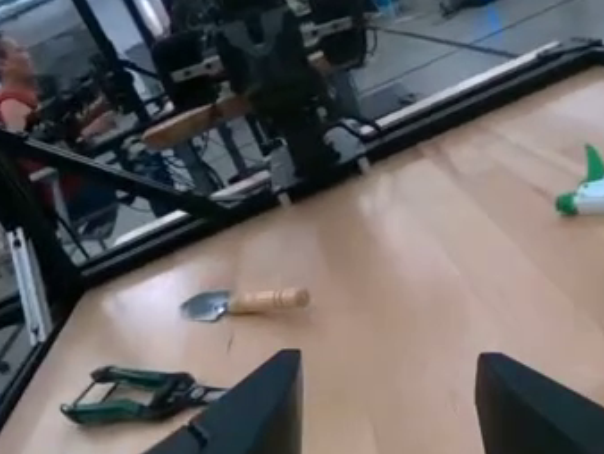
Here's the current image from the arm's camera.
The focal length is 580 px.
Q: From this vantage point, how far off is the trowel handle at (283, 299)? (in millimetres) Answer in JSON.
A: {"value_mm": 462}
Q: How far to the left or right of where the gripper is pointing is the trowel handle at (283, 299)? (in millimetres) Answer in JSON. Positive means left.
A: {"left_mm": 58}
